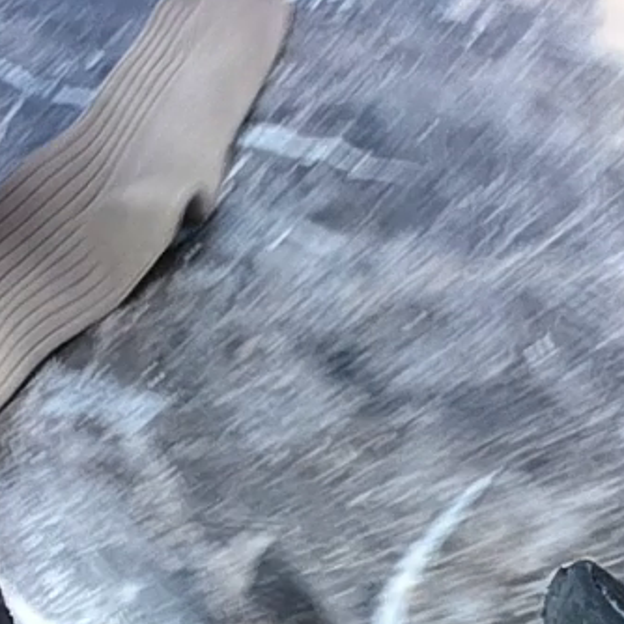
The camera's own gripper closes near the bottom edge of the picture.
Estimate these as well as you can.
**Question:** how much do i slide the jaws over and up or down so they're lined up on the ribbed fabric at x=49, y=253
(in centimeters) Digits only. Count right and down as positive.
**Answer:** [-8.3, -0.3]

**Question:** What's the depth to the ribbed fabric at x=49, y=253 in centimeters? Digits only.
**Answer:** 21.8

